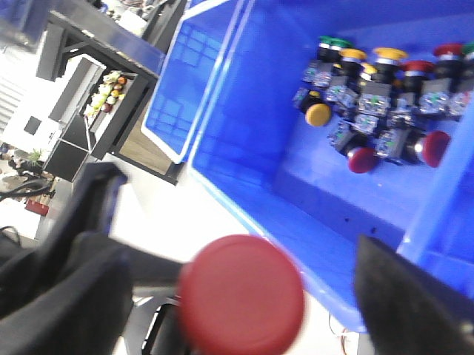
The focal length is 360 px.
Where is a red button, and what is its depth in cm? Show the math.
Position in the image: (241, 288)
Endpoints: (178, 295), (303, 295)
Size in pixels = 303 - 178 = 125 px
Physical size: about 3.3 cm
Distance from the camera = focal length * physical size / size in pixels = 360 * 3.3 / 125 = 9.5 cm
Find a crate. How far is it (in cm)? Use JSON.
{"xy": [272, 168], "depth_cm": 65.4}
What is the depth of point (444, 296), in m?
0.08
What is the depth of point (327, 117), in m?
0.57
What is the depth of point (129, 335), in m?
0.37
